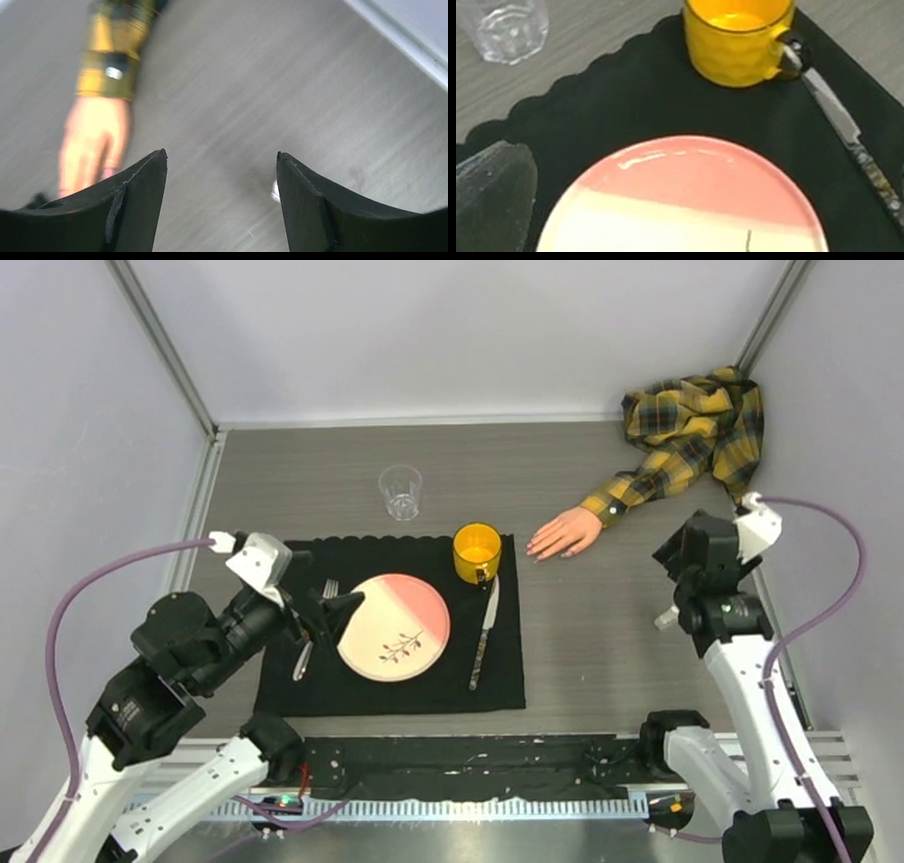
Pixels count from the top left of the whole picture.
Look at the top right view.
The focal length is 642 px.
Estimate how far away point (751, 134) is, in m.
0.523
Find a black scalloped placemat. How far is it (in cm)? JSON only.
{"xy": [619, 95], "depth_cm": 54.1}
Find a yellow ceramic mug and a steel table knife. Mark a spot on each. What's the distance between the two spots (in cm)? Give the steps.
Yellow ceramic mug: at (740, 16), depth ≈ 57.8 cm
Steel table knife: at (854, 145), depth ≈ 51.6 cm
Difference in the image plane ≈ 14.3 cm
Depth difference = 57.8 − 51.6 = 6.2 cm
Total distance = √(difference in the image plane² + depth difference²) = √(14.3² + 6.2²) = 15.6 cm
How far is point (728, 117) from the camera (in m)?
0.530
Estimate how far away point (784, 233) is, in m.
0.471
